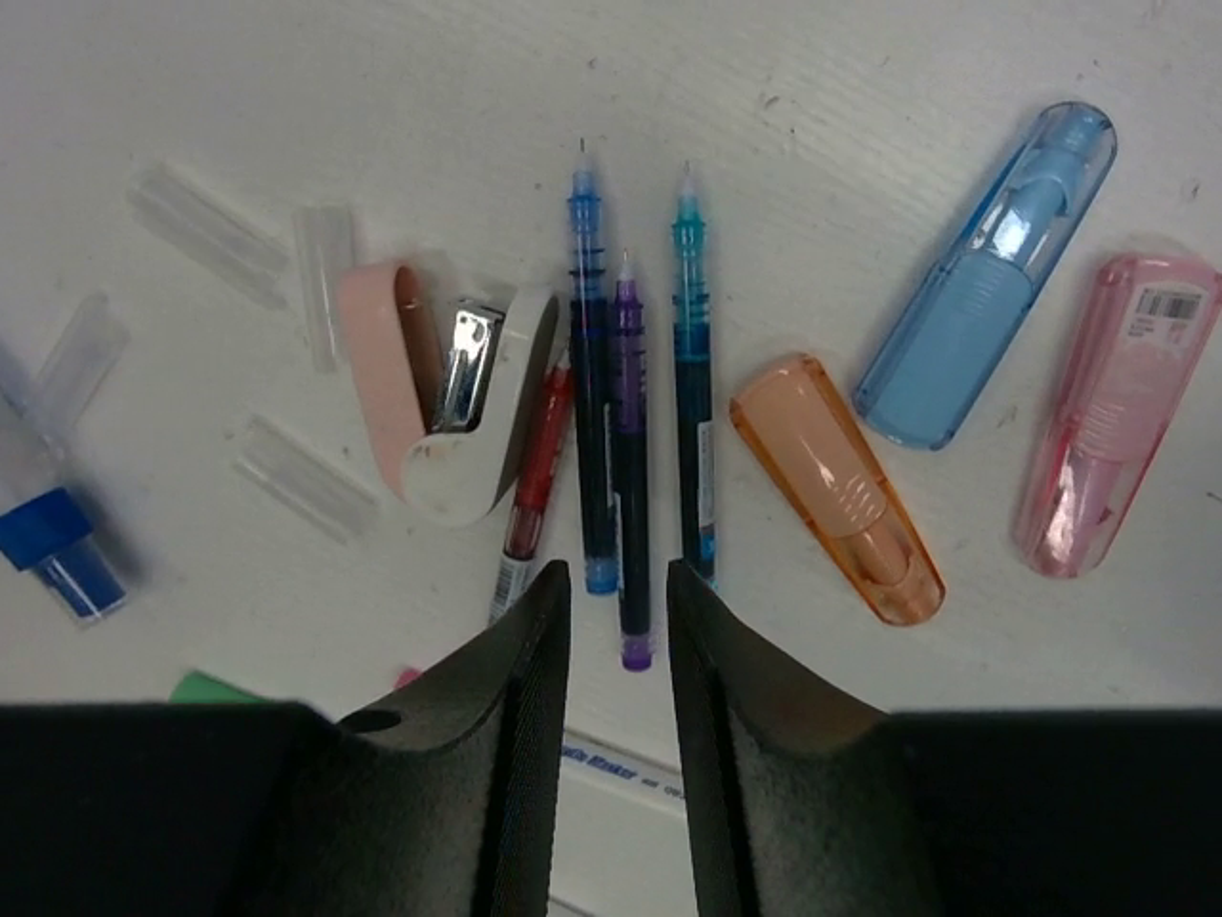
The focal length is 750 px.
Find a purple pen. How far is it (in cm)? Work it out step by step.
Location: (629, 459)
Opposite edges: (626, 264), (634, 671)
Size in pixels = √((634 - 626)² + (671 - 264)²) = 407 px
Physical size ≈ 11.9 cm
Depth = focal length × physical size / size in pixels = 750 × 11.9 / 407 = 21.9 cm
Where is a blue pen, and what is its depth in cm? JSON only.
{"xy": [590, 383], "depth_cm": 19.7}
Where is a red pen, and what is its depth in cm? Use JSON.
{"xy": [535, 488], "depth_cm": 21.0}
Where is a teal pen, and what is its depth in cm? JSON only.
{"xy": [690, 363], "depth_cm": 19.3}
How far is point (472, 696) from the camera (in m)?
0.08
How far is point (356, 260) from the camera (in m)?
0.20
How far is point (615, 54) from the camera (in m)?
0.18
